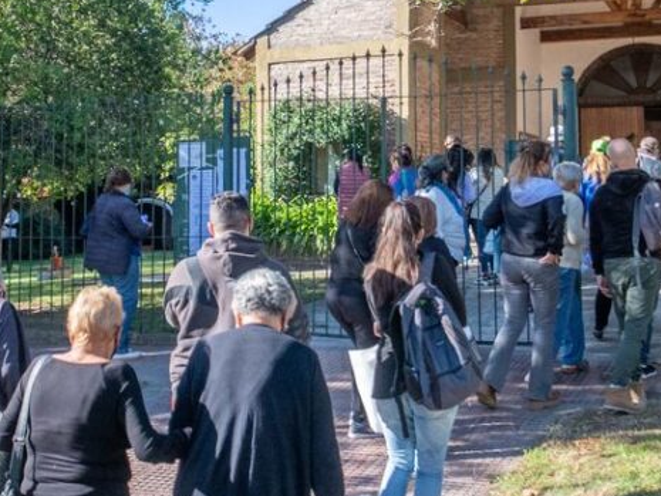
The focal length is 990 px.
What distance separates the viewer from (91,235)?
8776mm

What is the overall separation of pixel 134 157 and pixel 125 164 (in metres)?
0.44

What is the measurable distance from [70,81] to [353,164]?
14.6ft

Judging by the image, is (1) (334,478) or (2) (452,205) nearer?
(1) (334,478)

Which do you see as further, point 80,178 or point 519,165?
point 80,178

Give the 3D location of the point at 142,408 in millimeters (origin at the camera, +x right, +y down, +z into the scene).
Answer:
(-642, 550, 3417)

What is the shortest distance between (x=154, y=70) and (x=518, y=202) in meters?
8.81

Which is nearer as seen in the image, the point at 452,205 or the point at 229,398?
the point at 229,398

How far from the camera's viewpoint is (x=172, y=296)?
15.3ft

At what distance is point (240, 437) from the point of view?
316 centimetres

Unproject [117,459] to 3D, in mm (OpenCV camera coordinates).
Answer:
(-743, 738, 3482)

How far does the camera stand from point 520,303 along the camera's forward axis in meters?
6.59

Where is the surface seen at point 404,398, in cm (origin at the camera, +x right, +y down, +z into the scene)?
(33, 66, 437)

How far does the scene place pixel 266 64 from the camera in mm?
18687

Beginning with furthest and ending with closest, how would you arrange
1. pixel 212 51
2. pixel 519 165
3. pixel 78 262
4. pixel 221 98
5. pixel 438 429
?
1. pixel 212 51
2. pixel 78 262
3. pixel 221 98
4. pixel 519 165
5. pixel 438 429

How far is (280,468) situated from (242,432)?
174mm

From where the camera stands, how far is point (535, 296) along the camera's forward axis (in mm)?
6513

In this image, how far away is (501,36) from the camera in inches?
740

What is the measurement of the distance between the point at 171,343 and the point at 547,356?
178 inches

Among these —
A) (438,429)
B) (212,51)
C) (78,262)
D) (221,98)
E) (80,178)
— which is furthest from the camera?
(212,51)

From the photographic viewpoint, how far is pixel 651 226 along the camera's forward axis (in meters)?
6.50

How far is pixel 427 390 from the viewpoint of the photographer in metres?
4.10

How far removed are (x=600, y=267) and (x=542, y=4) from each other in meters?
13.0
